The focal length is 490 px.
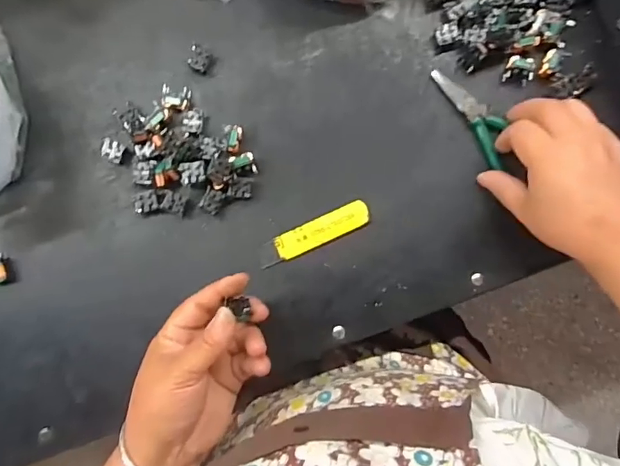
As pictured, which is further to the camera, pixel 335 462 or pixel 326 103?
pixel 326 103

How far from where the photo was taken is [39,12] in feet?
1.383

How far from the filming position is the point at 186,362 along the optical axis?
1.056ft

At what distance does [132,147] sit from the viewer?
0.405 m

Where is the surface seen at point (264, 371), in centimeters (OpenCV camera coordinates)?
(-3.2, 9.6, 34.1)

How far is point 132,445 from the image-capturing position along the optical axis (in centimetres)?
32.6

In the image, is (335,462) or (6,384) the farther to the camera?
(6,384)

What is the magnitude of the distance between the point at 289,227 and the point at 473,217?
0.153 m

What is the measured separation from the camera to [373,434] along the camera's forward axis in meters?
0.297

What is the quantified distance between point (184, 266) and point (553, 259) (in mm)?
303

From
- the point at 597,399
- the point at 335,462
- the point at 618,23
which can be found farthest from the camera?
the point at 597,399

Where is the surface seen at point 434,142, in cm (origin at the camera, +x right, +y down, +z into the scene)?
(10.4, -7.5, 40.5)

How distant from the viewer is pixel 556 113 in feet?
1.145

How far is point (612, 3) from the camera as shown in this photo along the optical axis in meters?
0.384

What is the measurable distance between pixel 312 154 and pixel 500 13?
0.192m

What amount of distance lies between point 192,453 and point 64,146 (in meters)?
0.270

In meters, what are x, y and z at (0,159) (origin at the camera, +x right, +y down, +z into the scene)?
(-0.226, -0.053, 0.359)

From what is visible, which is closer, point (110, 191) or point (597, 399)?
point (110, 191)

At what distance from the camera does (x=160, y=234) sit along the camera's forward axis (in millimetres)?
408

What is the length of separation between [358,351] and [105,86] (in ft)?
1.057

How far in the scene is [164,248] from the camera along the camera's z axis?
1.337ft

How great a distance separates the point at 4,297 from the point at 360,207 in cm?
30.2

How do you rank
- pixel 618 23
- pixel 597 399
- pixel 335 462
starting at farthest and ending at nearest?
1. pixel 597 399
2. pixel 618 23
3. pixel 335 462
